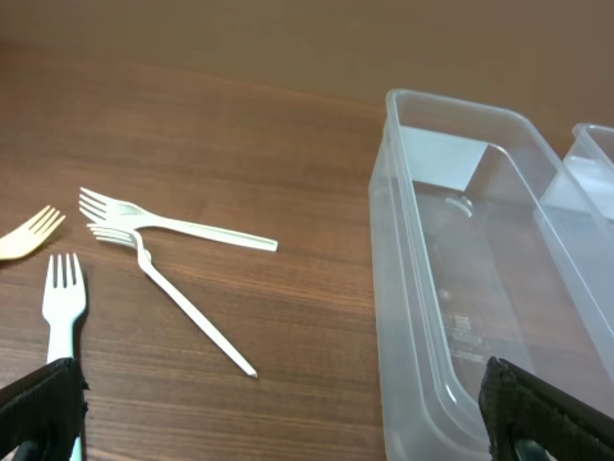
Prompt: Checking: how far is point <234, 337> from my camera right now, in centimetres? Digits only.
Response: 27.1

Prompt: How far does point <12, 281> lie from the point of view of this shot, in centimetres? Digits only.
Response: 27.0

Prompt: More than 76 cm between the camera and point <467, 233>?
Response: No.

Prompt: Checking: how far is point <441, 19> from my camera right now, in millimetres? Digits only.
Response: 526

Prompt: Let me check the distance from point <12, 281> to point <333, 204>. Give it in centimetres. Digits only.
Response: 26.8

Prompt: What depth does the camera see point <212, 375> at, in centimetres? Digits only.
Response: 24.8

